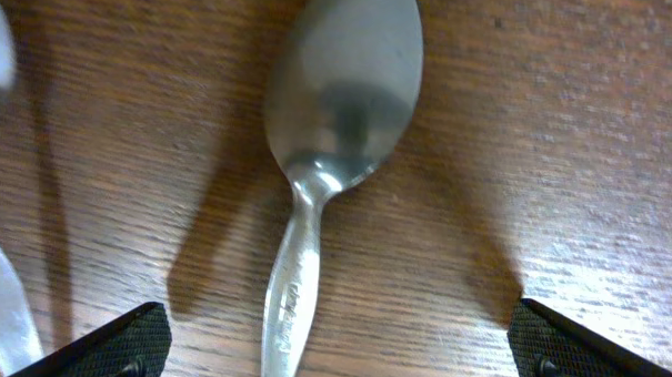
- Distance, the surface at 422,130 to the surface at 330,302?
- About 0.052 meters.
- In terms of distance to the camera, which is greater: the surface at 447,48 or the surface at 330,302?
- The surface at 330,302.
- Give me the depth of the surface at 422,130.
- About 0.081 meters.
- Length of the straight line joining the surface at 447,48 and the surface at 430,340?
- About 0.077 meters.
